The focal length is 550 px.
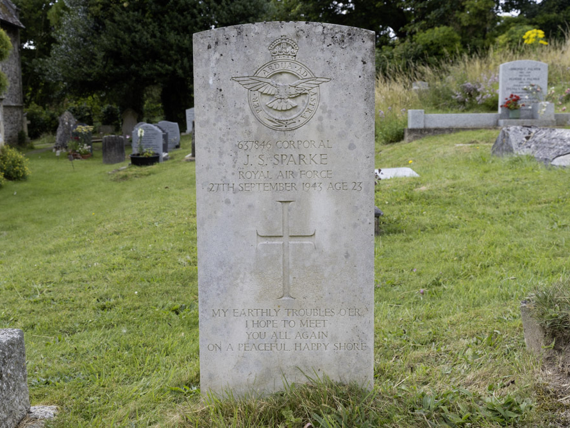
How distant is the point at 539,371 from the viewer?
315 cm

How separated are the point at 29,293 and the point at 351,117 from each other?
12.7 ft

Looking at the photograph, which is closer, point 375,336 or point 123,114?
point 375,336

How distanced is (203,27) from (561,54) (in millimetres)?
14657

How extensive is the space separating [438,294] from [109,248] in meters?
4.15

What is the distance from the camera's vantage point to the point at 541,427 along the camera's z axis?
2.74m

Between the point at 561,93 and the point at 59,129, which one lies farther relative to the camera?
the point at 59,129

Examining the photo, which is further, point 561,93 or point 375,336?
point 561,93

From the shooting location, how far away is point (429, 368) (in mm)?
3491

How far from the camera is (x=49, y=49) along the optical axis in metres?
35.4

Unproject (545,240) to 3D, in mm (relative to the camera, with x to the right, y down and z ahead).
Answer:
(2730, 275, 5772)

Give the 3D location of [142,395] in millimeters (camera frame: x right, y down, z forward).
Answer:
(-873, 1107, 3355)

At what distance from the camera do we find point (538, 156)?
9.35 metres

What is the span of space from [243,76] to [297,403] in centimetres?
184

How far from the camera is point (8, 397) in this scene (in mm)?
2760

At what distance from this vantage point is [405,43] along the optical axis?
2415cm

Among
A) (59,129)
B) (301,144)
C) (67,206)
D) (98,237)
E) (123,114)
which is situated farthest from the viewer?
(123,114)

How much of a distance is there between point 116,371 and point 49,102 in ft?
127

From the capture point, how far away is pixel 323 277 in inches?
127

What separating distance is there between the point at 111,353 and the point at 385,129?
41.2 ft

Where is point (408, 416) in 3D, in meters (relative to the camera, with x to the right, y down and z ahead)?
(0.65, 1.06, 2.89)

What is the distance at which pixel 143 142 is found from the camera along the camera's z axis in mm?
17399

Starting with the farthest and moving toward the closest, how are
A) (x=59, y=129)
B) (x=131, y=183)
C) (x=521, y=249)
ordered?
(x=59, y=129), (x=131, y=183), (x=521, y=249)
